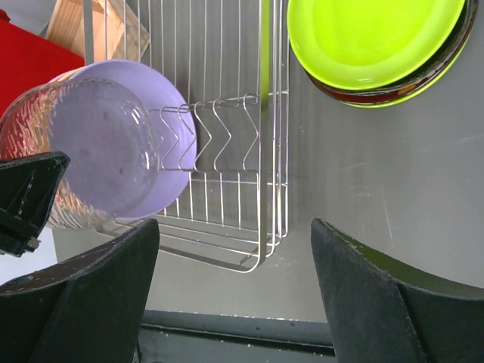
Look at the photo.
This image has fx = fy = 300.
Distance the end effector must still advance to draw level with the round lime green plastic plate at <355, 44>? approx. 0.203 metres
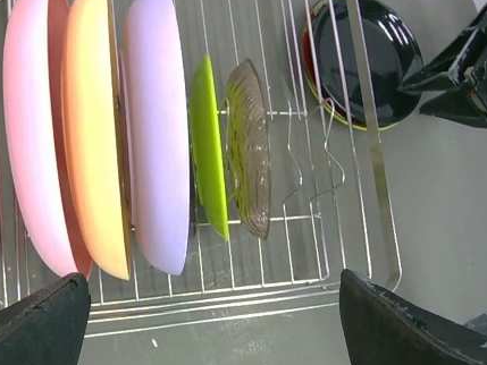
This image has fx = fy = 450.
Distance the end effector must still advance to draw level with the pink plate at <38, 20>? approx. 0.134 metres
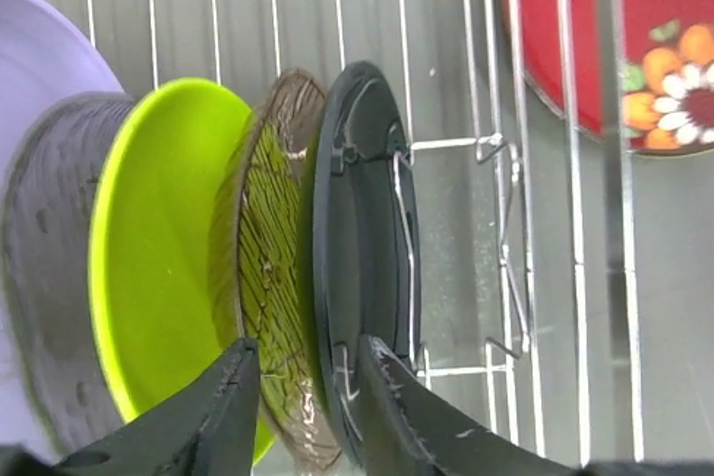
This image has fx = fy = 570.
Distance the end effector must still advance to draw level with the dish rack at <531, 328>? approx. 0.090 metres
